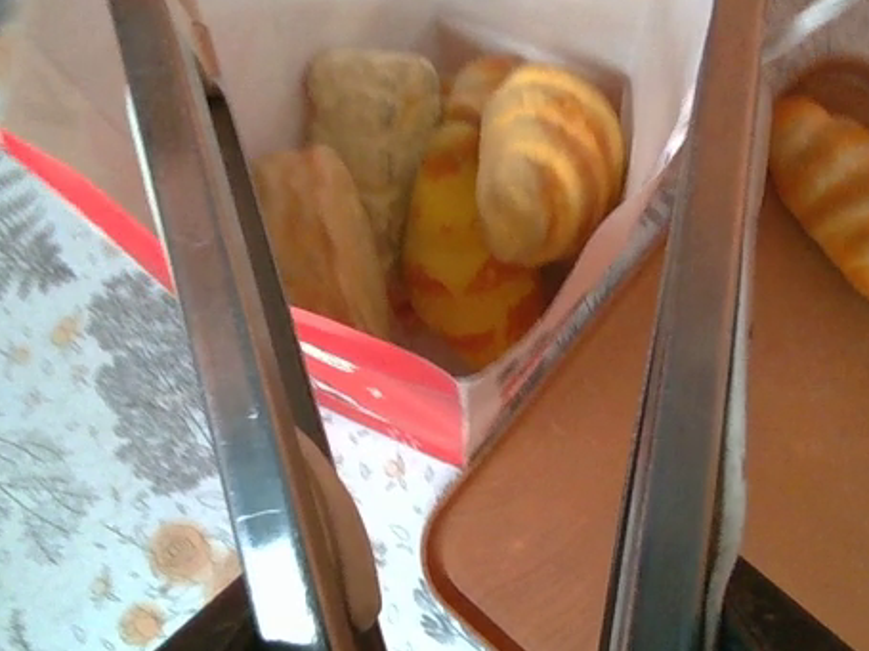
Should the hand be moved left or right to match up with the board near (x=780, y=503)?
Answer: I'm going with right.
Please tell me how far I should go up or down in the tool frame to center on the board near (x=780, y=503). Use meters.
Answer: The gripper should go 0.174 m down.
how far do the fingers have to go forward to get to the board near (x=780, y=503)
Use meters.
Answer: Estimated 0.214 m.
